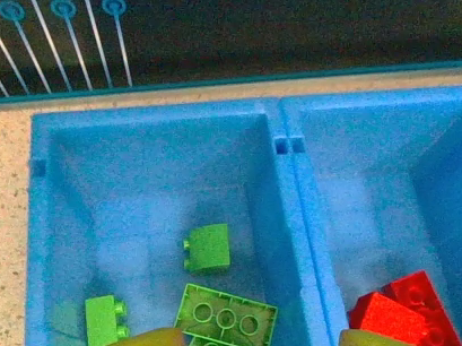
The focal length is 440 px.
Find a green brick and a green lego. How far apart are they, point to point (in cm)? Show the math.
Green brick: at (215, 316), depth ≈ 30.0 cm
Green lego: at (207, 242), depth ≈ 32.7 cm
Difference across the image ≈ 4.8 cm
Depth difference = 32.7 − 30.0 = 2.7 cm
Total distance = √(difference across the image² + depth difference²) = √(4.8² + 2.7²) = 5.5 cm
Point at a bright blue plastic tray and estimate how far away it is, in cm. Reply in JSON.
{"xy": [346, 192], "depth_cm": 38.5}
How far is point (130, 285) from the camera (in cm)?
33.4
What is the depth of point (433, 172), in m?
0.366
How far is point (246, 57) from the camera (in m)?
0.416
